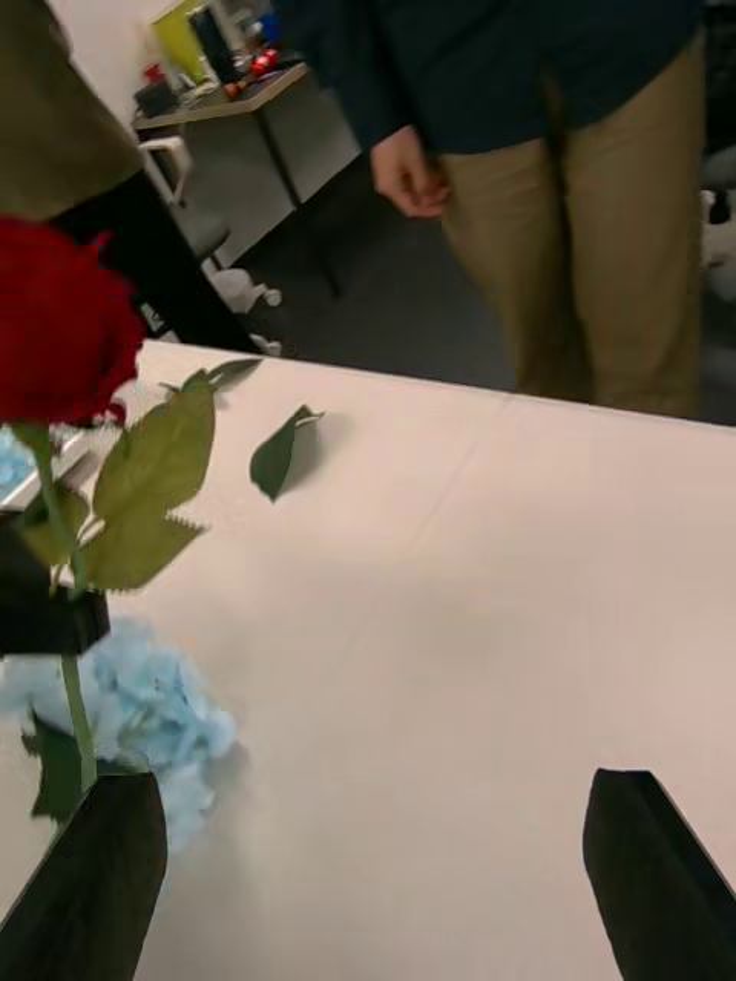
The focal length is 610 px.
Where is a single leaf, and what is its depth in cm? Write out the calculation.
Position in the image: (284, 451)
Endpoints: (259, 487), (302, 406)
Size in the image = √((302 − 259)² + (487 − 406)²) = 92 px
True size ≈ 9.0 cm
Depth = focal length × true size / size in the image = 610 × 9.0 / 92 = 59.7 cm
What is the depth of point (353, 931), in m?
0.32
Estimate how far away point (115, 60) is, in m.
2.26
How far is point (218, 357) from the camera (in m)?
0.79
